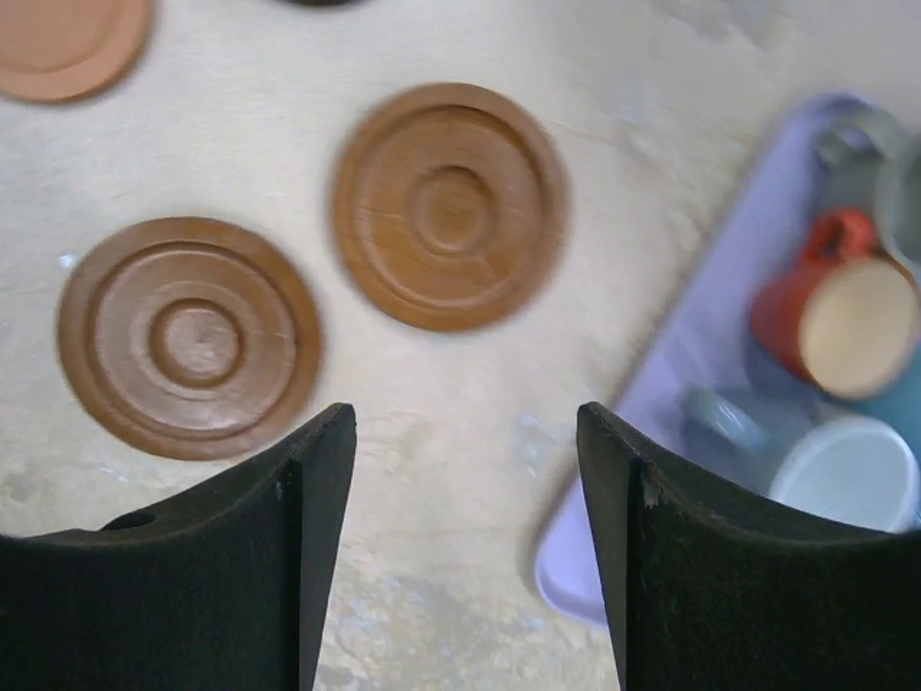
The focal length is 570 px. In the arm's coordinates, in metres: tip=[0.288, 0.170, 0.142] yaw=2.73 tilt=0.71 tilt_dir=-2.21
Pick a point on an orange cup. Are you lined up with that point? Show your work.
Orange cup: at (842, 310)
Going straight down, the gripper lands at: (417, 332)
Gap right in the picture: about 0.185 m
Gap up in the picture: about 0.013 m
Picture right, in the arm's axes = (cos(yaw), sin(yaw)) = (cos(2.73), sin(2.73)) = (-0.916, 0.400)
Picture up, in the arm's axes = (-sin(yaw), cos(yaw)) = (-0.400, -0.916)
Move = gap right * picture right + gap up * picture up = 0.185 * (-0.916, 0.400) + 0.013 * (-0.400, -0.916) = (-0.175, 0.062) m
Target = tip + move = (0.288, 0.170) + (-0.175, 0.062) = (0.113, 0.232) m
Length of the move = sqrt((-0.175)^2 + 0.062^2) = 0.186 m
Lined up (within 0.02 m)? 0.186 >= 0.02, so no
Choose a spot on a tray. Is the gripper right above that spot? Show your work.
Tray: at (705, 339)
Going straight down, the gripper lands at: (417, 332)
Gap right in the picture: about 0.152 m
Gap up in the picture: about -0.009 m
Picture right, in the arm's axes = (cos(yaw), sin(yaw)) = (cos(2.73), sin(2.73)) = (-0.916, 0.400)
Picture up, in the arm's axes = (-sin(yaw), cos(yaw)) = (-0.400, -0.916)
Move = gap right * picture right + gap up * picture up = 0.152 * (-0.916, 0.400) + (-0.009) * (-0.400, -0.916) = (-0.136, 0.069) m
Target = tip + move = (0.288, 0.170) + (-0.136, 0.069) = (0.152, 0.239) m
Length of the move = sqrt((-0.136)^2 + 0.069^2) = 0.153 m
Lined up (within 0.02 m)? 0.153 >= 0.02, so no
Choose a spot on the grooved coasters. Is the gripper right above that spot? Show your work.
Grooved coasters: at (189, 337)
Going straight down, the gripper lands at: (417, 332)
Gap right in the picture: about -0.103 m
Gap up in the picture: about 0.002 m
Picture right, in the arm's axes = (cos(yaw), sin(yaw)) = (cos(2.73), sin(2.73)) = (-0.916, 0.400)
Picture up, in the arm's axes = (-sin(yaw), cos(yaw)) = (-0.400, -0.916)
Move = gap right * picture right + gap up * picture up = -0.103 * (-0.916, 0.400) + 0.002 * (-0.400, -0.916) = (0.094, -0.043) m
Target = tip + move = (0.288, 0.170) + (0.094, -0.043) = (0.382, 0.127) m
Length of the move = sqrt(0.094^2 + (-0.043)^2) = 0.103 m
Lined up (within 0.02 m)? 0.103 >= 0.02, so no
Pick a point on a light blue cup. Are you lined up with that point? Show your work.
Light blue cup: at (849, 468)
Going straight down, the gripper lands at: (417, 332)
Gap right in the picture: about 0.186 m
Gap up in the picture: about -0.057 m
Picture right, in the arm's axes = (cos(yaw), sin(yaw)) = (cos(2.73), sin(2.73)) = (-0.916, 0.400)
Picture up, in the arm's axes = (-sin(yaw), cos(yaw)) = (-0.400, -0.916)
Move = gap right * picture right + gap up * picture up = 0.186 * (-0.916, 0.400) + (-0.057) * (-0.400, -0.916) = (-0.148, 0.127) m
Target = tip + move = (0.288, 0.170) + (-0.148, 0.127) = (0.140, 0.297) m
Length of the move = sqrt((-0.148)^2 + 0.127^2) = 0.195 m
Lined up (within 0.02 m)? 0.195 >= 0.02, so no
